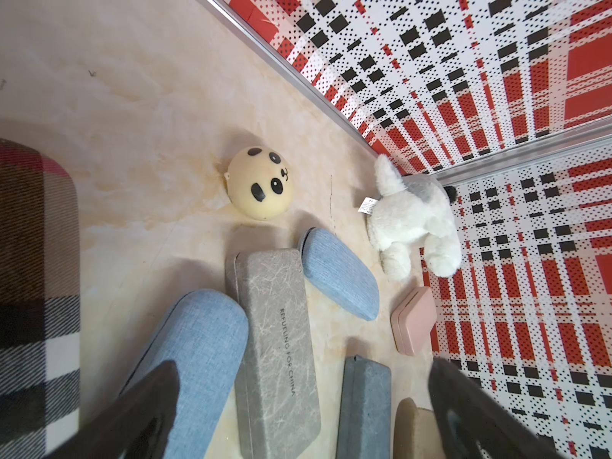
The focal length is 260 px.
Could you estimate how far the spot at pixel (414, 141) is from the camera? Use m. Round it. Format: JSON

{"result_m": 0.58}

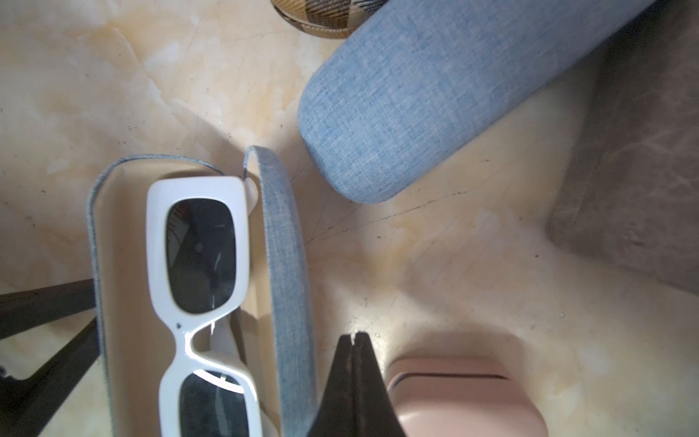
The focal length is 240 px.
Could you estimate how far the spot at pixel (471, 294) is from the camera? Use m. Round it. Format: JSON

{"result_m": 0.13}

